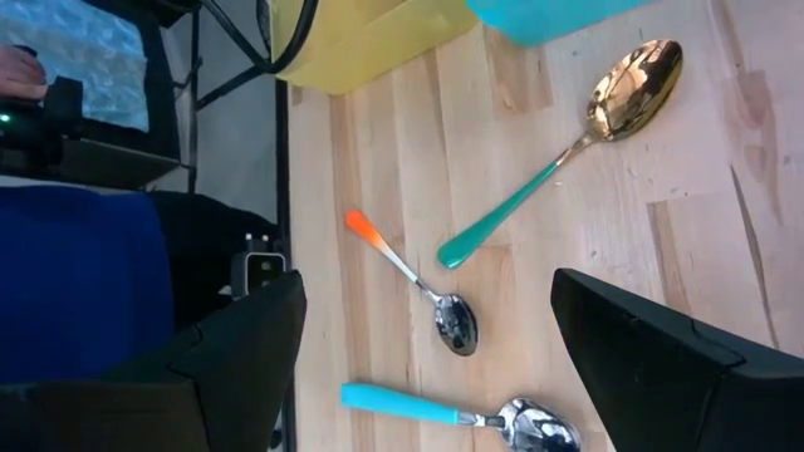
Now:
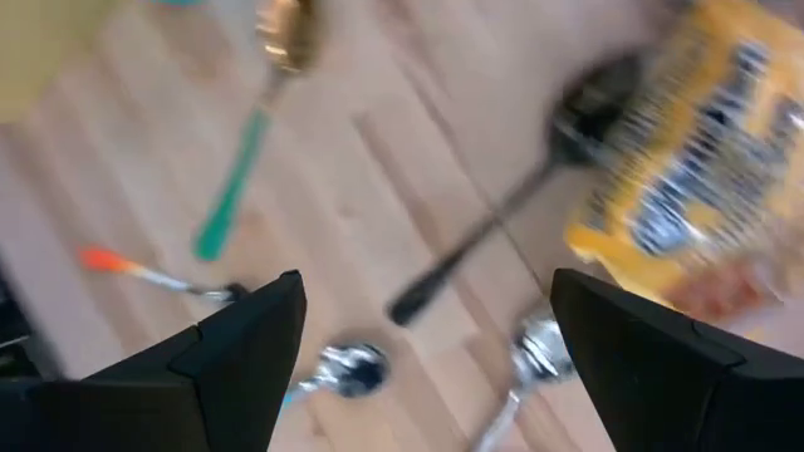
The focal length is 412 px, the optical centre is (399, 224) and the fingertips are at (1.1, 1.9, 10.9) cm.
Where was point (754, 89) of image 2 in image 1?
out of view
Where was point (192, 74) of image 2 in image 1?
[501, 104]
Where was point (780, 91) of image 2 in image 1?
out of view
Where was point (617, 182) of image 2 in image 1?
out of view
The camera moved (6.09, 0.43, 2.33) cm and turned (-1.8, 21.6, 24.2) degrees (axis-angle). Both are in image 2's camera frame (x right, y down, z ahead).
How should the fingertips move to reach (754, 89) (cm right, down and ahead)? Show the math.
In image 1: out of view, so can't triangulate
Depth by eye ≈ 15.6 cm
Right of the camera ≈ 13.7 cm
Down from the camera ≈ -5.2 cm
From the fingertips = (right, down, depth) - fingertips = (13.7, -5.2, 15.6) - (1.1, 1.9, 10.9) = (12.6, -7.1, 4.7) cm
Between the fingers? no
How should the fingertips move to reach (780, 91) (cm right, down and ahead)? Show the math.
In image 1: out of view, so can't triangulate
Depth by eye ≈ 15.6 cm
Right of the camera ≈ 14.7 cm
Down from the camera ≈ -5.1 cm
From the fingertips = (right, down, depth) - fingertips = (14.7, -5.1, 15.6) - (1.1, 1.9, 10.9) = (13.6, -7.0, 4.7) cm
Between the fingers? no
